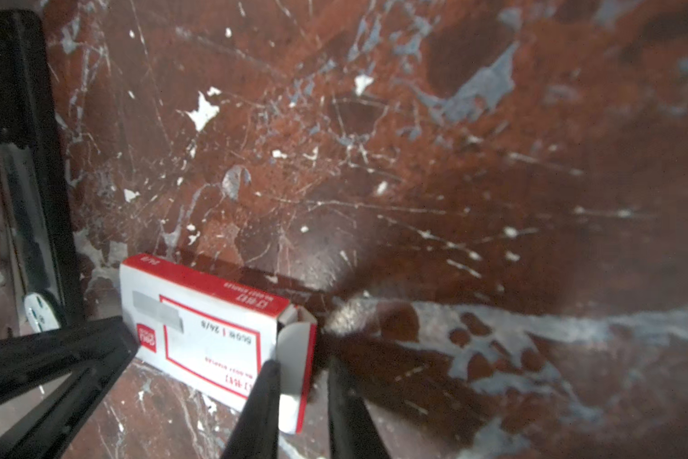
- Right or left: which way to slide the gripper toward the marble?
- right
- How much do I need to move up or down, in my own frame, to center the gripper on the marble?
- up: 6.9 centimeters
